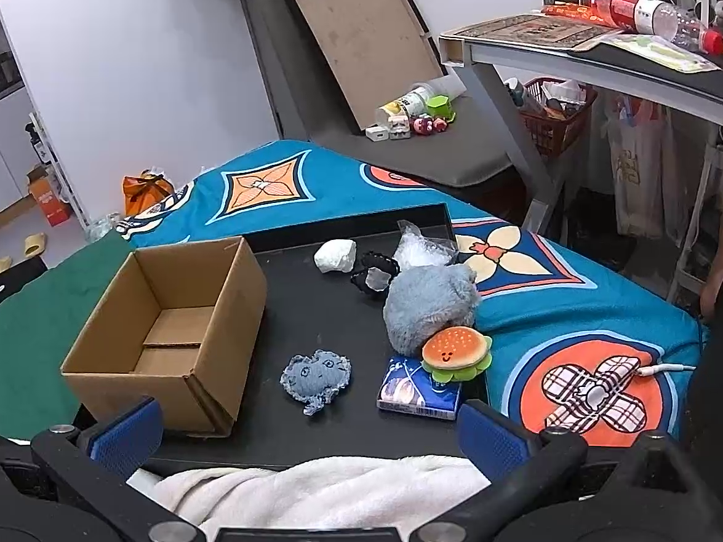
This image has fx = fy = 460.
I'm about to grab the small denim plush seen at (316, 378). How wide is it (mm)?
63 mm
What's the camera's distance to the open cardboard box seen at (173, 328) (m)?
0.539 m
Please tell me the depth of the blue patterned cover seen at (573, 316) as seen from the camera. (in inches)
16.1 in
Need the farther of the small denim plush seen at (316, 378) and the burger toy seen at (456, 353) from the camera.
the small denim plush
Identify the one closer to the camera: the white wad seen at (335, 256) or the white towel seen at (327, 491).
the white towel
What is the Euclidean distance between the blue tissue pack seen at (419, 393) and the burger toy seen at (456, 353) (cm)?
4.9 cm
